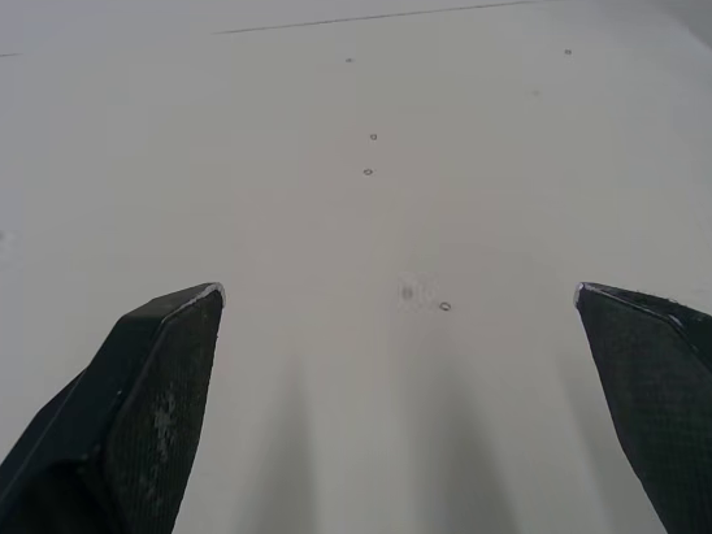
- closest to lens, the spot at column 421, row 25 or the spot at column 412, row 359: The spot at column 412, row 359
- depth to the spot at column 198, row 330: 8.8 cm
- depth to the spot at column 320, row 432: 13.4 cm
- the spot at column 363, row 48 behind the spot at column 489, row 367 (depth): 12.8 cm
- the spot at column 499, row 396 camera distance: 13.7 cm
